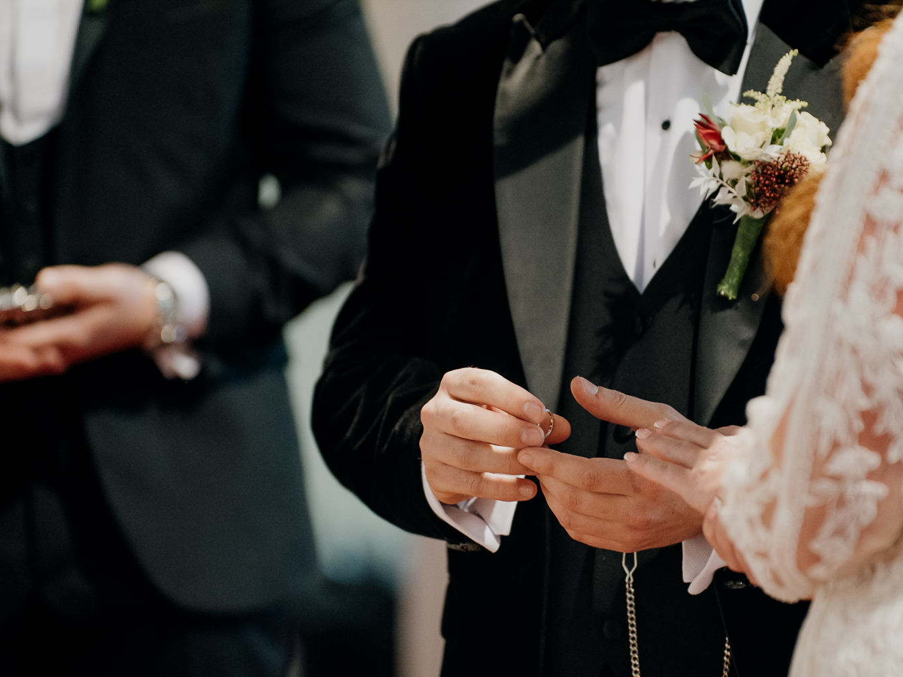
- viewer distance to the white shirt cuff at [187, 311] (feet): 6
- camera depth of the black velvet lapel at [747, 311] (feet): 4
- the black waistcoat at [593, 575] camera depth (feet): 5
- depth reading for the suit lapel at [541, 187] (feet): 5
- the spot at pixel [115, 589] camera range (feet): 6
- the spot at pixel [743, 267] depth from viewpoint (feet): 4
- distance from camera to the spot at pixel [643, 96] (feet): 5
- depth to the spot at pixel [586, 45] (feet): 5
